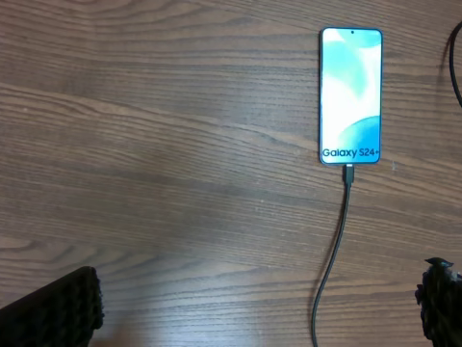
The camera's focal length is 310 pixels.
What's the real length of the phone seen at [350, 44], longest dimension? (in cm) Answer in a sentence.
In the real world, the longest dimension of the phone seen at [350, 44] is about 16 centimetres.
The phone seen at [350, 44]: how wide? (in cm) Answer in a sentence.
Measured across, the phone seen at [350, 44] comes to 7 centimetres.
I'd like the distance from the camera to the phone seen at [350, 44]. (in cm) Answer in a sentence.
The distance between the lens and the phone seen at [350, 44] is 36 centimetres.
